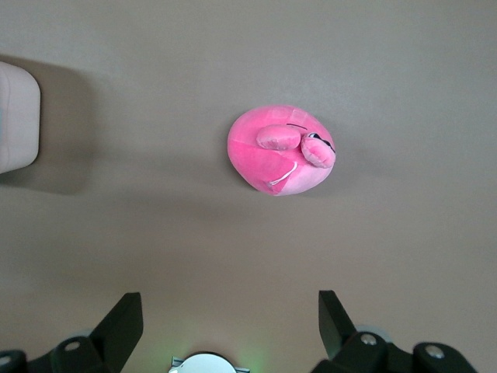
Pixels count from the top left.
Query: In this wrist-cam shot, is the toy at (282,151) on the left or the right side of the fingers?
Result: right
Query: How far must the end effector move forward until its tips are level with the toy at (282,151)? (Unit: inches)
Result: 11.6
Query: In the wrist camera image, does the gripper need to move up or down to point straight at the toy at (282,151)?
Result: up
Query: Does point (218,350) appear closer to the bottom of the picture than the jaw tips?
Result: yes
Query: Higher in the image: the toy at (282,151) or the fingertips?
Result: the toy at (282,151)
